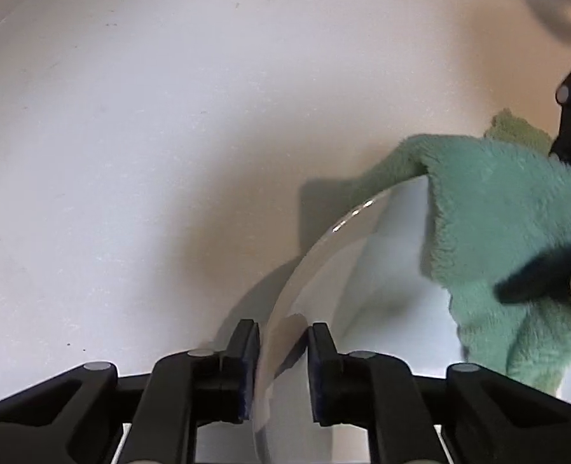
[INFO] white counter position in the image: (109,165)
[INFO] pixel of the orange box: No orange box in view
[INFO] depth reading for the surface at (56,71): 308 mm
[INFO] farther from camera (the surface at (399,408) vs the surface at (25,74)): The surface at (25,74)
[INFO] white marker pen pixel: Not in view
